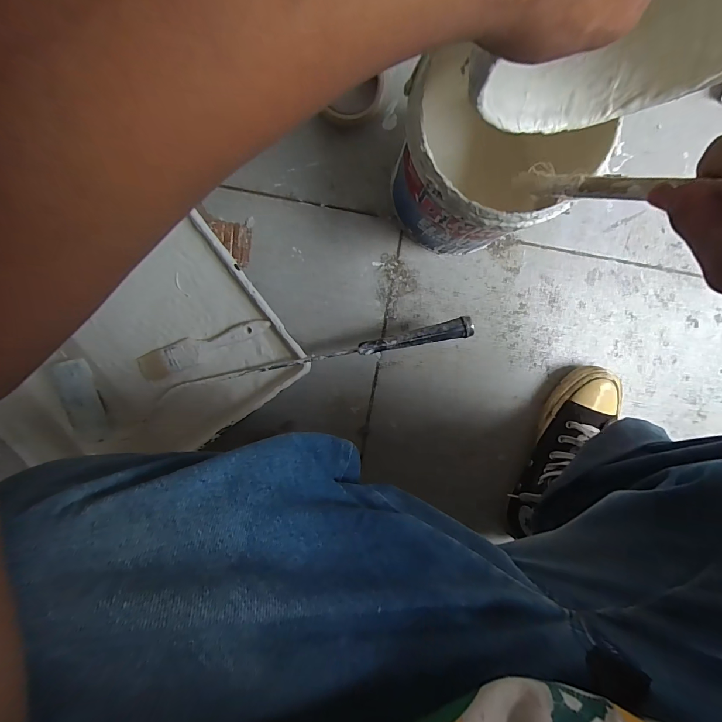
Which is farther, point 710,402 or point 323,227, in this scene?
point 710,402

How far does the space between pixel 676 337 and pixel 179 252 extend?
713 mm

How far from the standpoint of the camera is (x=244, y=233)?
475 mm

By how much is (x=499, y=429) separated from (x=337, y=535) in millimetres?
399

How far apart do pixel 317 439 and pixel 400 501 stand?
78 millimetres

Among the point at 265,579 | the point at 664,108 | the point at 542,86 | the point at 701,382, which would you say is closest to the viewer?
the point at 265,579

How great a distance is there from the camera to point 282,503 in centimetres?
18.5

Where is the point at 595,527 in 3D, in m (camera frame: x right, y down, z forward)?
(0.182, 0.129, 0.272)

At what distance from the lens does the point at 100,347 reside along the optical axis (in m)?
0.45

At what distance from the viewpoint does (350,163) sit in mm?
468

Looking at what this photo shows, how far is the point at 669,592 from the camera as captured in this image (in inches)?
8.86

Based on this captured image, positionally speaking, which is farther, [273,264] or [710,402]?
[710,402]

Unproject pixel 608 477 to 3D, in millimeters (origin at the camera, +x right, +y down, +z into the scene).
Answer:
(263, 124, 373)

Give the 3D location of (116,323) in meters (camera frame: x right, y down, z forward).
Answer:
(-0.309, -0.047, 0.443)

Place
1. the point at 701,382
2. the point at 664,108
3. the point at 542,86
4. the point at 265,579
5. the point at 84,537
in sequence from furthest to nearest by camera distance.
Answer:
the point at 701,382 → the point at 664,108 → the point at 542,86 → the point at 265,579 → the point at 84,537

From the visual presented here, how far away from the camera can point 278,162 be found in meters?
0.46

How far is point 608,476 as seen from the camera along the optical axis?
373 mm

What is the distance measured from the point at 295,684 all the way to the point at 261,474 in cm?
8.9

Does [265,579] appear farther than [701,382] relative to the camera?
No

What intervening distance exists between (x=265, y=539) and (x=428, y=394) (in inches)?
15.05

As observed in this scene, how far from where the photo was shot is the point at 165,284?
0.46 meters

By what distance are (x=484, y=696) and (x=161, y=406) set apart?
1.510 feet

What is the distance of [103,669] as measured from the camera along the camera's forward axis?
0.384ft
